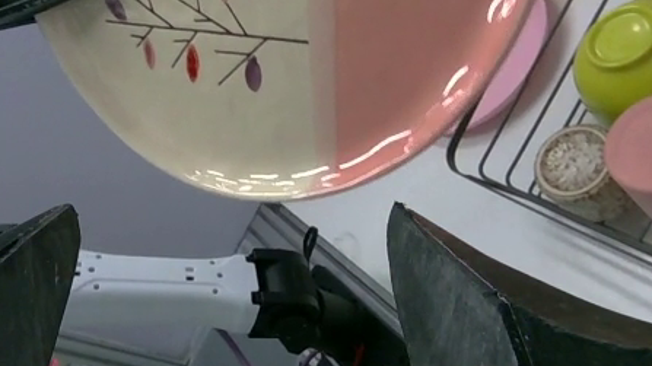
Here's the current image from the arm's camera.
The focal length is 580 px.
The arm's lateral step to align the jaws with the lime-green bowl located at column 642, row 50 is 282 millimetres right.
Seen from the camera, the lime-green bowl lies at a depth of 405 millimetres.
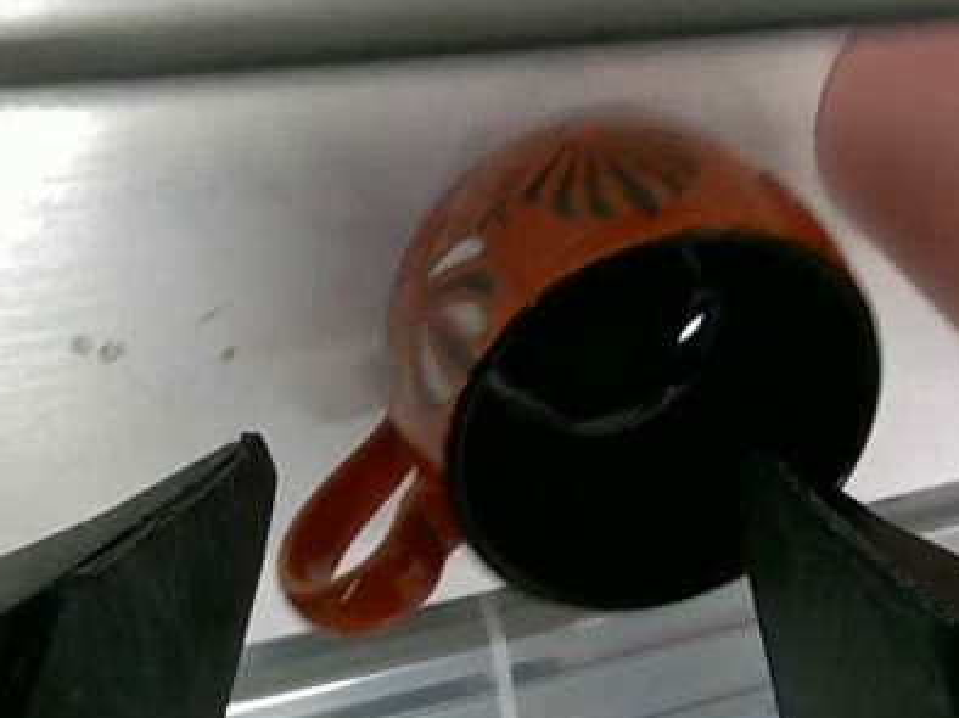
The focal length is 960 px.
The arm's lateral step to align the jaws with the red-brown mug located at column 624, row 307 is 21 millimetres right.
Seen from the camera, the red-brown mug located at column 624, row 307 lies at a depth of 184 millimetres.
